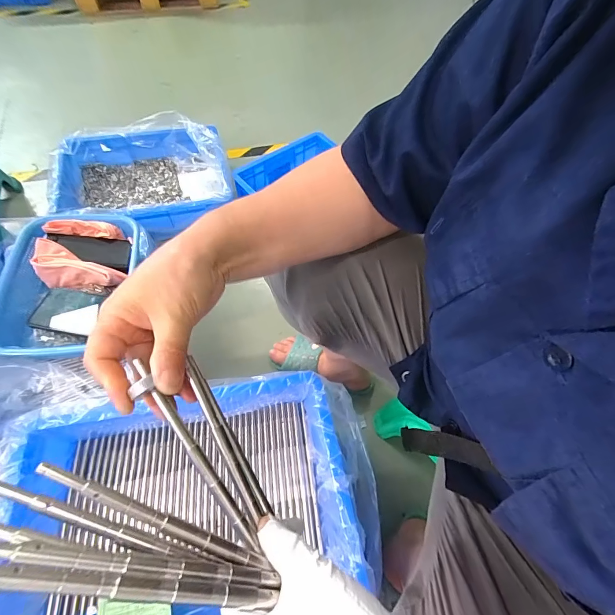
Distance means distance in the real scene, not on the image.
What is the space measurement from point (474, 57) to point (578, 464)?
23.8 cm

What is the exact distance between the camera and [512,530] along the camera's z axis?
18.1 cm

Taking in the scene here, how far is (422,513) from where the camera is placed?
1.876ft

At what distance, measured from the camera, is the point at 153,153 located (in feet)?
3.059

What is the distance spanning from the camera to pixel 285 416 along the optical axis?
0.532 metres

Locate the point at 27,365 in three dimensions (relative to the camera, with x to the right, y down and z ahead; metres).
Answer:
(-0.445, 0.092, 0.511)

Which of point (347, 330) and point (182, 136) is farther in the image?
point (182, 136)

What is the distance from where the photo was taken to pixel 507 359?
0.677 ft

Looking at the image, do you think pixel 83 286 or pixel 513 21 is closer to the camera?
pixel 513 21

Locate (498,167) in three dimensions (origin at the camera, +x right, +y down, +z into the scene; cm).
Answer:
(11.1, -8.1, 19.1)

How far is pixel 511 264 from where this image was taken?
19.1 centimetres

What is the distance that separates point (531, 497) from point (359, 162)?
264 mm

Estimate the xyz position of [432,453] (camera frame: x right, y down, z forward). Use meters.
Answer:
(0.121, 0.142, 0.314)

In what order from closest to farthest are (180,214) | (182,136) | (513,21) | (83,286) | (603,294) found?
1. (603,294)
2. (513,21)
3. (83,286)
4. (180,214)
5. (182,136)

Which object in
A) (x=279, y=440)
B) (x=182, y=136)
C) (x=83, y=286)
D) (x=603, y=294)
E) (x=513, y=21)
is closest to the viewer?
(x=603, y=294)

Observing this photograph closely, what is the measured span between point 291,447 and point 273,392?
0.112 metres

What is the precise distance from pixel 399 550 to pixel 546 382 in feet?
1.448

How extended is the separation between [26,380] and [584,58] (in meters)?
0.723

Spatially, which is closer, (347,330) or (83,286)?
(347,330)

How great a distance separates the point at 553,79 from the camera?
162mm

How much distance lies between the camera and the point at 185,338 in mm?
214

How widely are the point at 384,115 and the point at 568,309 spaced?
0.209 meters

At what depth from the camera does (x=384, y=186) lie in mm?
270
